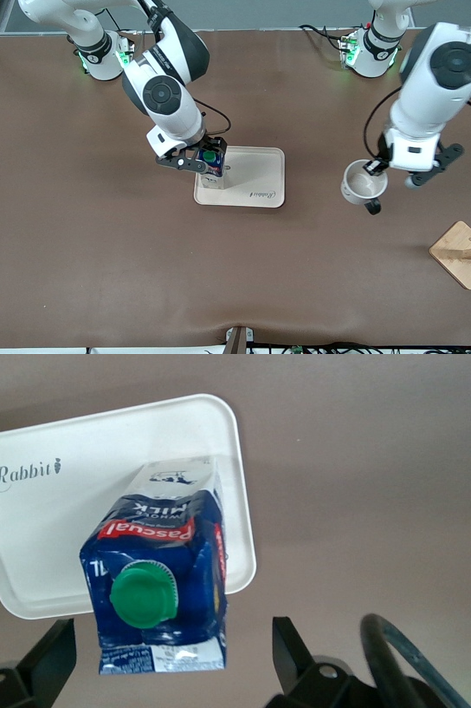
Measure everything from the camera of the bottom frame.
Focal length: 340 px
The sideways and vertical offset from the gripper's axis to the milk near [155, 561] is nine millimetres to the left and thirty-one millimetres up.
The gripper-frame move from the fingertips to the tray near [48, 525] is one hundred fifty millimetres to the left, ten millimetres up and two hundred six millimetres forward.
